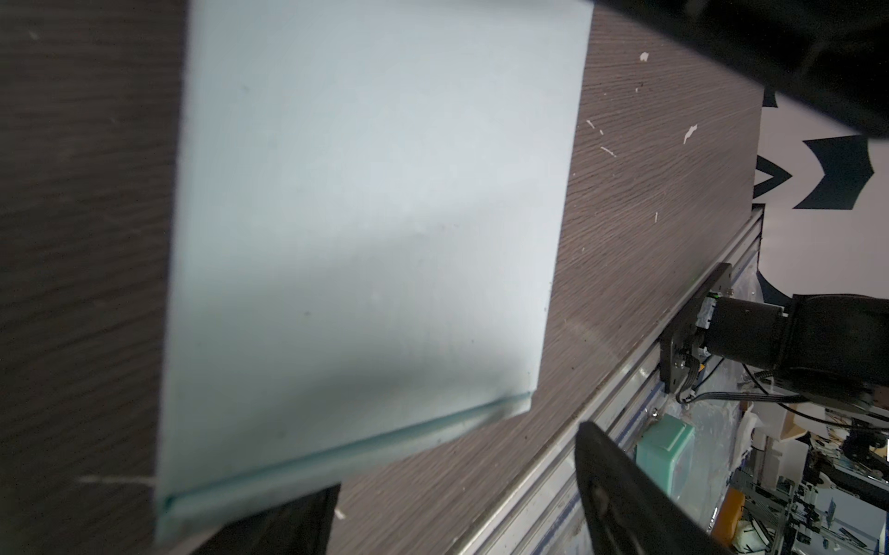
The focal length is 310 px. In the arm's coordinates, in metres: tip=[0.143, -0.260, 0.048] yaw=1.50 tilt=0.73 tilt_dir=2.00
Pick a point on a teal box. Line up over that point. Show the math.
Teal box: at (665, 447)
Where the gripper would land: (453, 444)
Gap right in the picture ≈ 0.248 m
Gap up in the picture ≈ -0.126 m
Picture right, in the arm's axes = (cos(yaw), sin(yaw)) = (cos(1.50), sin(1.50)) = (0.071, 0.997)
Picture up, in the arm's axes = (-sin(yaw), cos(yaw)) = (-0.997, 0.071)
Move = gap right · picture right + gap up · picture up = 0.248 · (0.071, 0.997) + (-0.126) · (-0.997, 0.071) = (0.143, 0.238) m
Goal = tip + move = (0.143, -0.260) + (0.143, 0.238) = (0.286, -0.022) m
Distance to move = √(0.143² + 0.238²) = 0.278 m
Lined up before moving (within 0.02 m)? 0.278 ≥ 0.02, so no
